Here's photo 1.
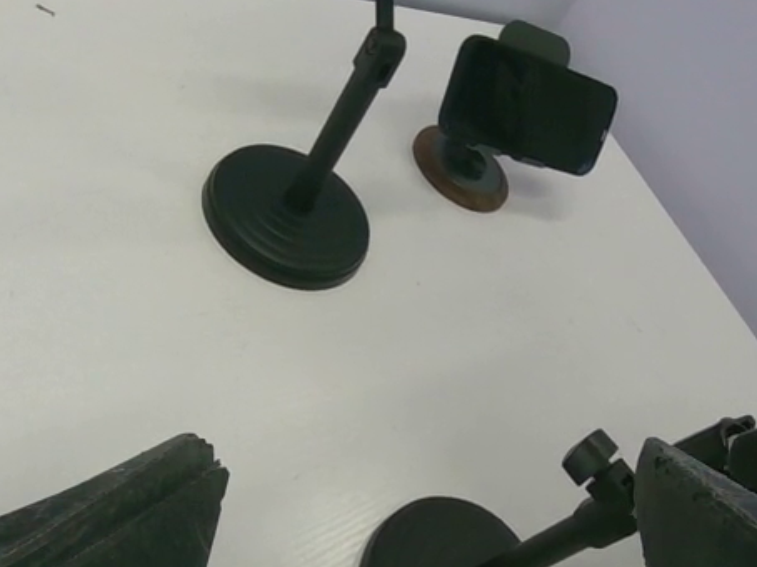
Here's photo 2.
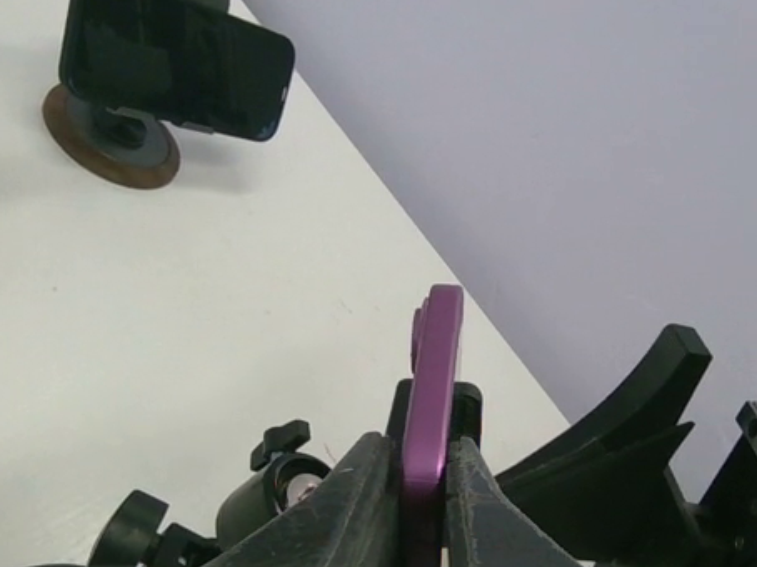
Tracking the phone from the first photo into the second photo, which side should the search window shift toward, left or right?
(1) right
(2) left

2

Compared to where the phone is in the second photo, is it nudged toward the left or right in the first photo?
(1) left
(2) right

2

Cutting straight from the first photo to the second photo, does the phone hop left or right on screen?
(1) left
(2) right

1

